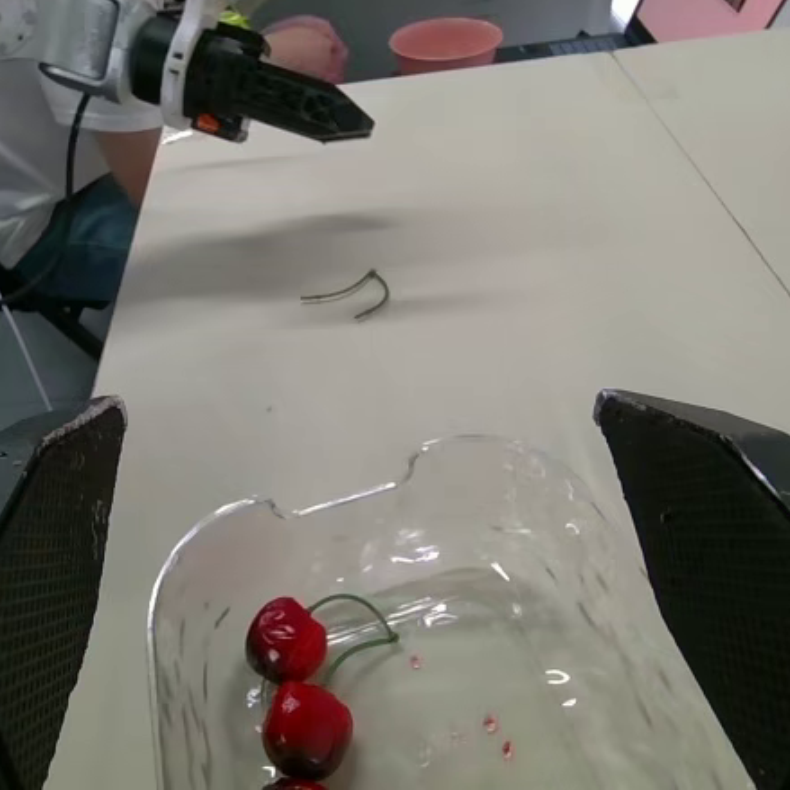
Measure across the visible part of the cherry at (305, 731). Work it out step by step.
Real size ≈ 2.9 cm
Edges: (266, 718), (346, 746)
Size in the image = sqrt((346 - 266)^2 + (746 - 718)^2) = 85 px
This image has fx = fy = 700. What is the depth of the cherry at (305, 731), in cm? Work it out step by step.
Depth = focal length * real size / size in the image = 700 * 2.9 / 85 = 23.9 cm
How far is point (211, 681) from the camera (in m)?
0.280
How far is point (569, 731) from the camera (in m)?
0.246
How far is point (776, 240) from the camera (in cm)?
41.1
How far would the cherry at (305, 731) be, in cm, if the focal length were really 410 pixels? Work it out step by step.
Depth = focal length * real size / size in the image = 410 * 2.9 / 85 = 14.0 cm
